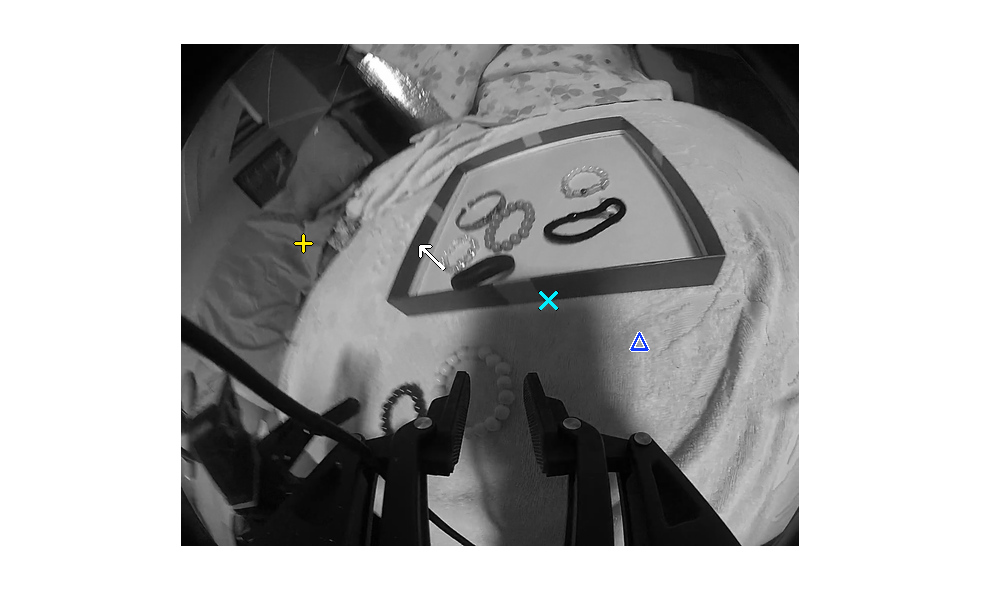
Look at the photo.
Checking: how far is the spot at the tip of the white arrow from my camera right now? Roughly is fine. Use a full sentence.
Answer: The spot at the tip of the white arrow sits 10 inches from the camera.
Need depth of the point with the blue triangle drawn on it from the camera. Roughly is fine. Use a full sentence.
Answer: In camera coordinates, the point with the blue triangle drawn on it has a depth of 5 inches.
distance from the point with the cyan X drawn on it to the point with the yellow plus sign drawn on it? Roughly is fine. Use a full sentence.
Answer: As the crow flies, the point with the cyan X drawn on it to the point with the yellow plus sign drawn on it is 32 inches.
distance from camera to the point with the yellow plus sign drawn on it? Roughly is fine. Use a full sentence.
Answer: The camera is separated from the point with the yellow plus sign drawn on it by 23 inches.
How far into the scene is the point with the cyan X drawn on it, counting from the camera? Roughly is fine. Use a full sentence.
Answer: Seen from the camera, the point with the cyan X drawn on it lies at a depth of 6 inches.
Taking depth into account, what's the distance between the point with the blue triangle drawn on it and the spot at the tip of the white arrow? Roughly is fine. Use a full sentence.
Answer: The vector from the point with the blue triangle drawn on it to the spot at the tip of the white arrow has a length of 9 inches.
